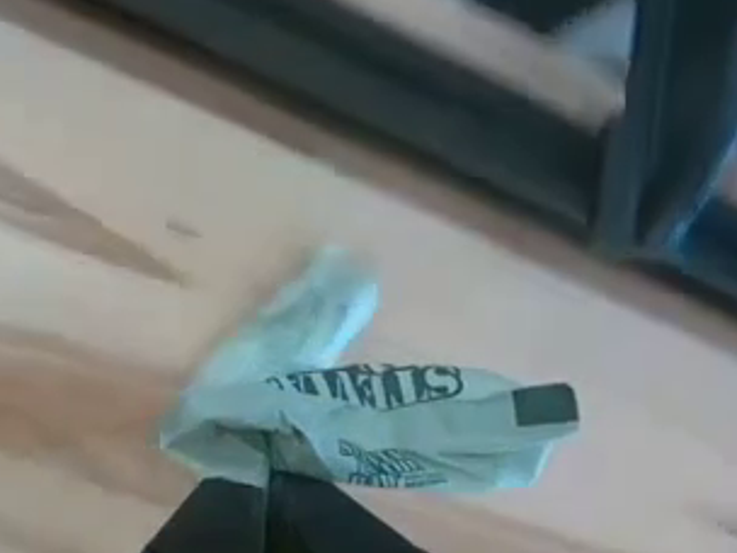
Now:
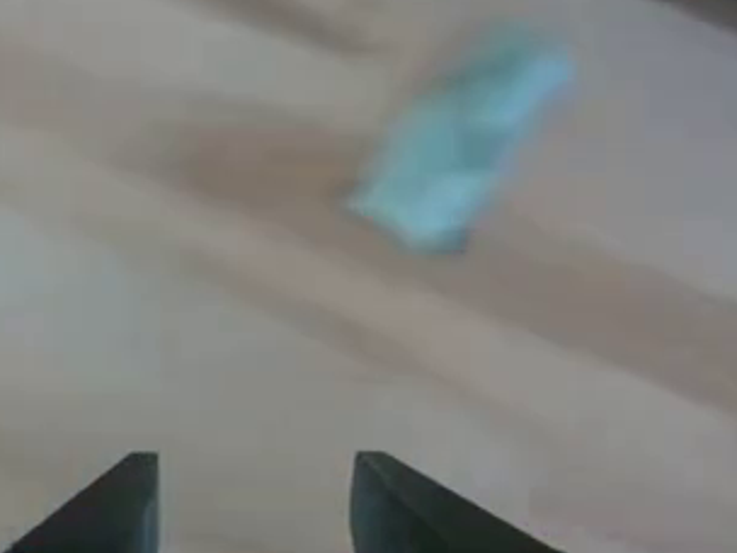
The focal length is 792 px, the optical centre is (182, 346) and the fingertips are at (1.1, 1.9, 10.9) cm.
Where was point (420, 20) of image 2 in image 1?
[243, 245]
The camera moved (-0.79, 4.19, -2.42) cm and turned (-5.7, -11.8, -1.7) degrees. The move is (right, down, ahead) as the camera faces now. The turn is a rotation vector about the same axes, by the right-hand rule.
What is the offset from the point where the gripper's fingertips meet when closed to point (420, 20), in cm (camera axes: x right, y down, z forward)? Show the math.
Match in image 1: (243, 245)
Lens distortion: small
With the camera's turn undone = (243, 245) rotated by (5.7, 11.8, 1.7) degrees = (419, 162)
Disparity in y = 162 - 20 = 142 px
Pixels from centre = 162 - 346 = -184 px
Depth = (focal length × move down - pixels from centre × move ahead) / disparity = (792 × 4.19 - (-184) × (-2.42)) / 142 = (3318.48 - 445.28) / 142 = 2873.2 / 142 = 20.2 cm
Right of the camera = (x - centre x) × depth / focal length = (420 - 182) × 20.2 / 792 = 6.1 cm
Down from the camera = (y - centre y) × depth / focal length = (20 - 346) × 20.2 / 792 = -8.3 cm
From the fingertips = (right, down, depth) - fingertips = (6.1, -8.3, 20.2) - (1.1, 1.9, 10.9) = (5.0, -10.2, 9.3) cm
Between the fingers? no
